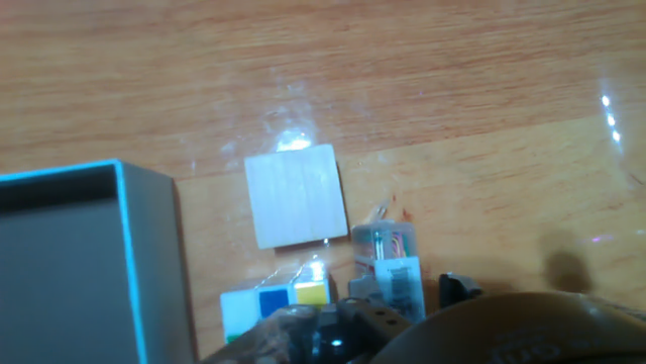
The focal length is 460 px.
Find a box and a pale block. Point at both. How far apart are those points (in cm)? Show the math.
Box: at (95, 308), depth ≈ 28.3 cm
Pale block: at (293, 177), depth ≈ 24.1 cm
Offset across the image ≈ 14.9 cm
Depth offset = 28.3 - 24.1 = 4.2 cm
Straight-line distance = √(offset across the image² + depth offset²) = √(14.9² + 4.2²) = 15.5 cm
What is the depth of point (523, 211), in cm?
29.0
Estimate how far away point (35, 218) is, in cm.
28.5
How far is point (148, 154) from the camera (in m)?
0.292
